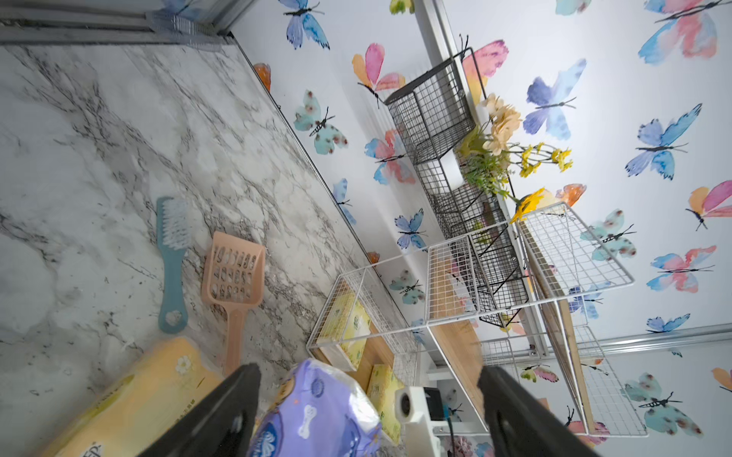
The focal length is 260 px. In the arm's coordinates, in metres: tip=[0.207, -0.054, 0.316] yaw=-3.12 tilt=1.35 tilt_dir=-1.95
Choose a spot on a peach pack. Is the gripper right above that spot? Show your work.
Peach pack: pixel (138, 399)
Where the gripper would land: (57, 414)
Offset right in the picture: about 0.035 m
Offset up in the picture: about 0.010 m
Picture right, in the arm's axes = (cos(yaw), sin(yaw)) = (cos(-3.12), sin(-3.12)) = (-1.000, -0.022)
Picture up, in the arm's axes = (-sin(yaw), cos(yaw)) = (0.022, -1.000)
Move = offset right * picture right + offset up * picture up = 0.035 * (-1.000, -0.022) + 0.010 * (0.022, -1.000) = (-0.035, -0.011) m
Target = tip + move = (0.207, -0.054) + (-0.035, -0.011) = (0.172, -0.065) m
Length of the move = sqrt((-0.035)^2 + (-0.011)^2) = 0.037 m
Lined up (within 0.02 m)? 0.037 >= 0.02, so no
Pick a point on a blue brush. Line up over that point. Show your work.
Blue brush: pixel (172, 257)
Where the gripper would land: (57, 414)
Offset right in the picture: about 0.023 m
Offset up in the picture: about 0.158 m
Picture right, in the arm's axes = (cos(yaw), sin(yaw)) = (cos(-3.12), sin(-3.12)) = (-1.000, -0.022)
Picture up, in the arm's axes = (-sin(yaw), cos(yaw)) = (0.022, -1.000)
Move = offset right * picture right + offset up * picture up = 0.023 * (-1.000, -0.022) + 0.158 * (0.022, -1.000) = (-0.020, -0.159) m
Target = tip + move = (0.207, -0.054) + (-0.020, -0.159) = (0.187, -0.213) m
Length of the move = sqrt((-0.020)^2 + (-0.159)^2) = 0.160 m
Lined up before the move (within 0.02 m)? 0.160 >= 0.02, so no
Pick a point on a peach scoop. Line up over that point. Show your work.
Peach scoop: pixel (233, 276)
Where the gripper would land: (57, 414)
Offset right in the picture: about 0.107 m
Offset up in the picture: about 0.170 m
Picture right, in the arm's axes = (cos(yaw), sin(yaw)) = (cos(-3.12), sin(-3.12)) = (-1.000, -0.022)
Picture up, in the arm's axes = (-sin(yaw), cos(yaw)) = (0.022, -1.000)
Move = offset right * picture right + offset up * picture up = 0.107 * (-1.000, -0.022) + 0.170 * (0.022, -1.000) = (-0.103, -0.172) m
Target = tip + move = (0.207, -0.054) + (-0.103, -0.172) = (0.104, -0.226) m
Length of the move = sqrt((-0.103)^2 + (-0.172)^2) = 0.200 m
Lined up before the move (within 0.02 m)? 0.200 >= 0.02, so no
